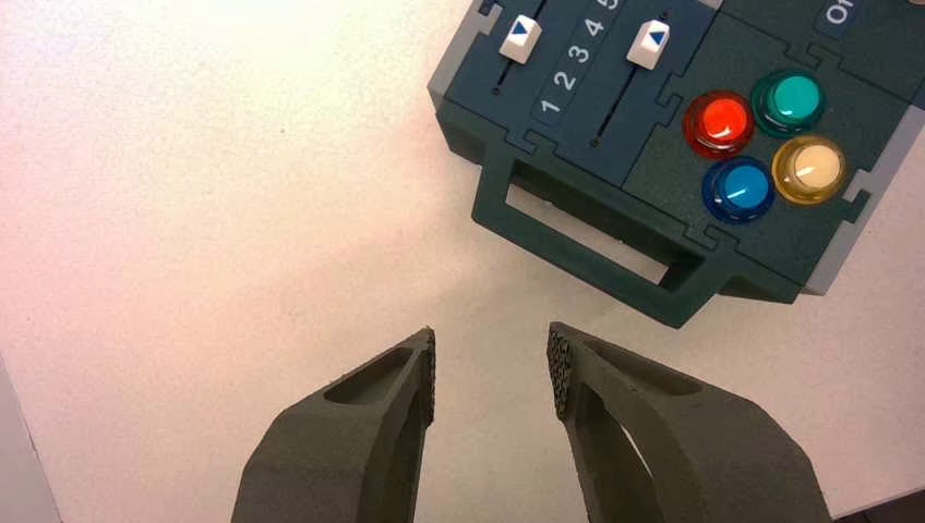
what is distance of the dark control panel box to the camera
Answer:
Approximately 8.9 in.
